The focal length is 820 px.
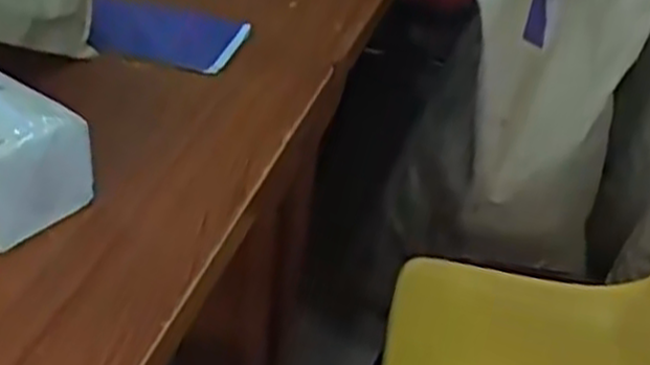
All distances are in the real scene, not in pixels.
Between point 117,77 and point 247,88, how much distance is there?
0.371 feet

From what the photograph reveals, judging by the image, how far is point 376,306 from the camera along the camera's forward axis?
1396mm

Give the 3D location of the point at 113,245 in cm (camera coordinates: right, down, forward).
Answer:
(-14.2, 4.2, 54.2)

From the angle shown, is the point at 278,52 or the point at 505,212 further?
the point at 505,212

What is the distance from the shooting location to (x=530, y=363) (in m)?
1.016

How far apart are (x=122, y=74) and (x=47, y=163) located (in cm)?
20.6

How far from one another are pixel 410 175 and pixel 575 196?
228 millimetres

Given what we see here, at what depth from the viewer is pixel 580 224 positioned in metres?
1.188

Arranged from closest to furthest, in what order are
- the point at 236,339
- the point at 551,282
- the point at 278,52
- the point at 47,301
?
1. the point at 47,301
2. the point at 278,52
3. the point at 236,339
4. the point at 551,282

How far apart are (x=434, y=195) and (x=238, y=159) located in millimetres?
561

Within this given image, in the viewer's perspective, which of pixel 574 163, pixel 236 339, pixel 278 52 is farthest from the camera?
pixel 574 163

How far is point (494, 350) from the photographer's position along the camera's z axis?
101.3cm

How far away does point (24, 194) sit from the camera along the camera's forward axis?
51.4 cm

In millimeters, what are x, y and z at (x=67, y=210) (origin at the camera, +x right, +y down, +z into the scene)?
(-176, 19, 551)

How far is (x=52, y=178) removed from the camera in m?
0.529

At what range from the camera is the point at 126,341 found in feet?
1.565

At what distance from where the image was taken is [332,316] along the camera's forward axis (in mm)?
1345

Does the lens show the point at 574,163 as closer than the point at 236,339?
No

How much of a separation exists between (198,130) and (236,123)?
3.3 cm

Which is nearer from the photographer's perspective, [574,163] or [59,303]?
[59,303]

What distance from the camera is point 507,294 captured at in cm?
99.5

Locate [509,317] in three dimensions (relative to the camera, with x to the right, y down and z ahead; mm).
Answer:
(222, 163, 1002)

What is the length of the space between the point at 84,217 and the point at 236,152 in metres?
0.143
